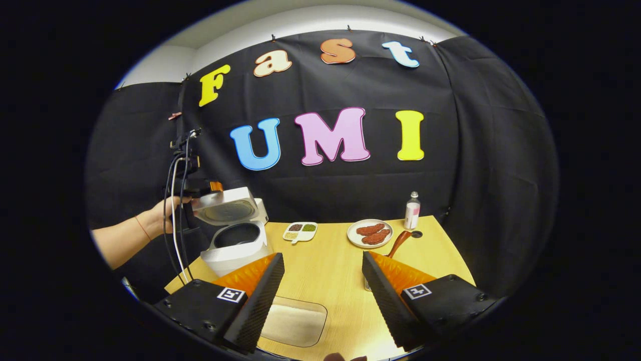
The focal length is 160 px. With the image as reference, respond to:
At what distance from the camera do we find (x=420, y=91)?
63.6 cm

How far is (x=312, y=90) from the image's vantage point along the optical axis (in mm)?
712

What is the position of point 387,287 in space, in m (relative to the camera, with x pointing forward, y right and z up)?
(0.078, 0.043, -0.076)

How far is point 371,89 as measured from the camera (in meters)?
0.680

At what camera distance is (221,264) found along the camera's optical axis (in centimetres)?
34.9

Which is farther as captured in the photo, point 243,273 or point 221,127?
point 221,127

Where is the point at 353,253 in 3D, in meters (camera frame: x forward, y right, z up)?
(0.570, 0.122, -0.307)

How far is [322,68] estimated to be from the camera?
0.662 meters

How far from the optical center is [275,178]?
35.65 inches

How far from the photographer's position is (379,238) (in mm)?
612

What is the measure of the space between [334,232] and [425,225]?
45.3 cm

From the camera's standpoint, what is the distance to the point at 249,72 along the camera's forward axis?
675 millimetres

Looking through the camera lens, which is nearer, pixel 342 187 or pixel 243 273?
pixel 243 273

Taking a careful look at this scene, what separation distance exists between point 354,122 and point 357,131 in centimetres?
5.3

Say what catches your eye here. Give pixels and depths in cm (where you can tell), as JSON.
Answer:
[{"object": "rice cooker", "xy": [236, 243]}, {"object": "yellow table", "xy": [330, 261], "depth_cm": 54.7}, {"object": "chopstick holder", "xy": [367, 285]}]

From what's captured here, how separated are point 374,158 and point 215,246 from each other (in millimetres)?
845

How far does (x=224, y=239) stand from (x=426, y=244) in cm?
81.9

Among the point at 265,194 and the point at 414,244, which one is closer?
the point at 414,244
